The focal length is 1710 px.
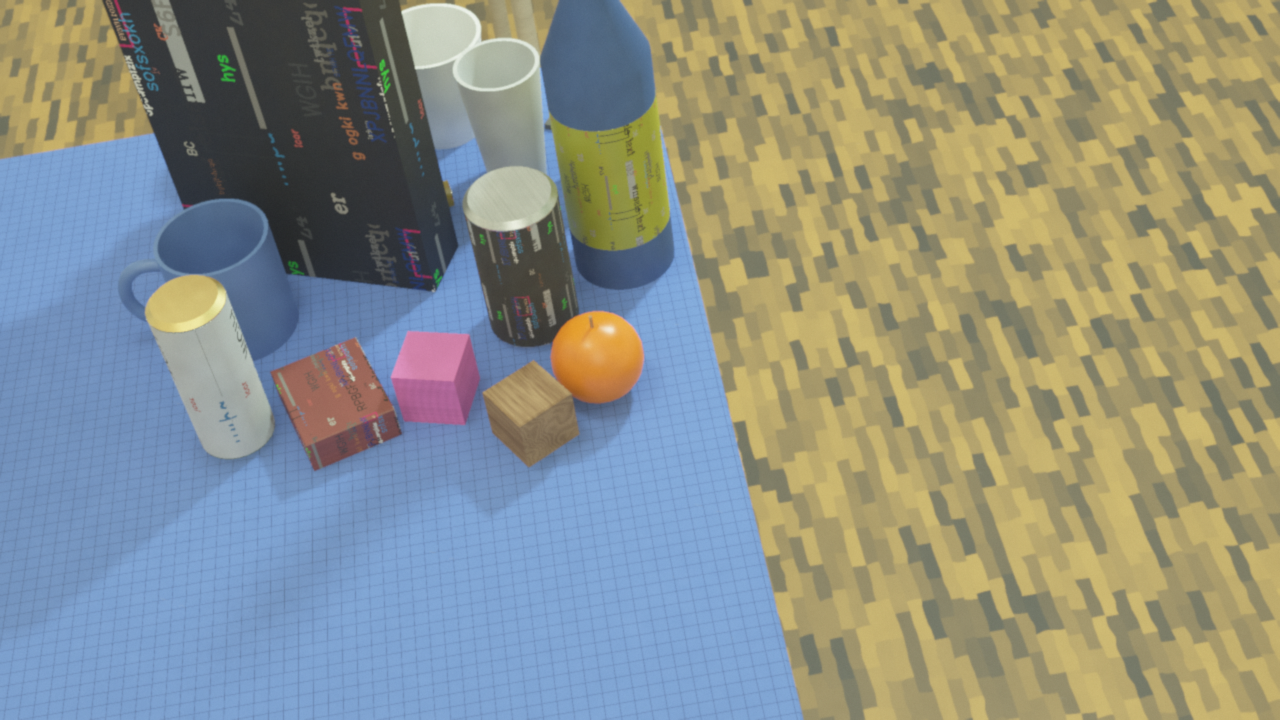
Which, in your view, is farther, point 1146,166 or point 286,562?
point 1146,166

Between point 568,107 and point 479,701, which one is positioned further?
point 568,107

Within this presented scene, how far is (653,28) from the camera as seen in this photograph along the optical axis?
2921 mm

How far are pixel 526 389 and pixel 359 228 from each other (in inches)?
8.13

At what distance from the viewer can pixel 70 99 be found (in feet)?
9.690

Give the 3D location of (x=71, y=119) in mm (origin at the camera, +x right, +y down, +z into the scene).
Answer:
(-969, -410, 2913)

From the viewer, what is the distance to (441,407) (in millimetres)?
1181

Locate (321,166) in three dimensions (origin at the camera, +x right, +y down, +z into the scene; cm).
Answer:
(-22.8, -13.8, 122.1)

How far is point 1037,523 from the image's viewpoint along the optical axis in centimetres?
211.5

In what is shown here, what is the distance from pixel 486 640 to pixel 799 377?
1.310 m

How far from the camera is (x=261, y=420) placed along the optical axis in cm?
118.0

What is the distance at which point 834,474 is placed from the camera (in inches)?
86.69

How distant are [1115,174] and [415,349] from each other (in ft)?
5.358

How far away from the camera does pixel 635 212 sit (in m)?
1.218

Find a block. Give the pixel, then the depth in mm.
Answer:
(531,413), 1132 mm

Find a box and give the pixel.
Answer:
(336,403)

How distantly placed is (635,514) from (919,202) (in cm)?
152.3

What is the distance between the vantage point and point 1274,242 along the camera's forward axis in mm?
2411
